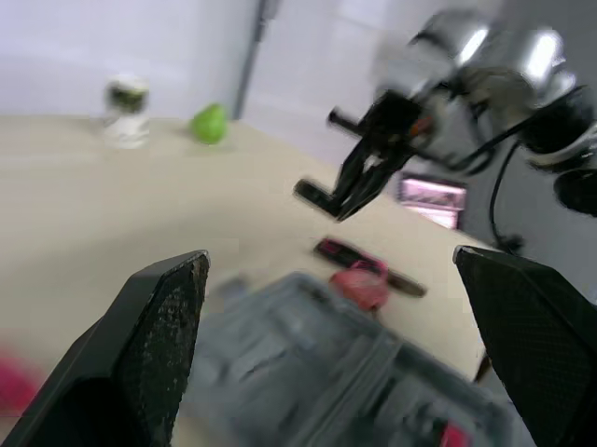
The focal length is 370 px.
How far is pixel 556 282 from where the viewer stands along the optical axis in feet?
0.23

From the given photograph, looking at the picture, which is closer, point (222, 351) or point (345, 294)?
point (222, 351)

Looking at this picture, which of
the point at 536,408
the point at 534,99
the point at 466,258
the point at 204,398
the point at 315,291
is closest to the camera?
the point at 536,408

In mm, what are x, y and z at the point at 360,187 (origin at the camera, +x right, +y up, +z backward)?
(48, 31, -307)

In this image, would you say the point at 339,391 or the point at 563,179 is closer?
the point at 339,391

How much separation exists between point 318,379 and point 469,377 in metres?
0.16

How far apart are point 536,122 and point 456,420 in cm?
25.5

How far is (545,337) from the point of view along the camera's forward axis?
0.219ft

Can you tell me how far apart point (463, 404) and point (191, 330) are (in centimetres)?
30.2

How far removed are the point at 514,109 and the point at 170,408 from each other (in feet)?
1.10

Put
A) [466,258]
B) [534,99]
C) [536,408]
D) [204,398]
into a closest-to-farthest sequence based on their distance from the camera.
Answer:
[536,408] → [466,258] → [204,398] → [534,99]

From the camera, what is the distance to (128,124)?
61.4 cm

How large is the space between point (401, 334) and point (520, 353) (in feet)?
1.04

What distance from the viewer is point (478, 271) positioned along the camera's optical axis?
0.304ft

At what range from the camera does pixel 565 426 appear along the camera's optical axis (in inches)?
2.44

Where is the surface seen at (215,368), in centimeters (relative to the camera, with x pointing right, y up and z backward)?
(-6.1, -10.1, -25.7)

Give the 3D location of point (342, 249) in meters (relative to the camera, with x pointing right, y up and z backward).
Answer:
(0.053, -0.033, -0.488)

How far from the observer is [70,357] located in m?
0.06

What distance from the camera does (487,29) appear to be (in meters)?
0.29

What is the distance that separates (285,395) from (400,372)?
111 millimetres

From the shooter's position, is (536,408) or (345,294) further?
(345,294)

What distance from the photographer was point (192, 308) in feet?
0.29

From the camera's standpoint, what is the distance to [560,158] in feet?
1.09
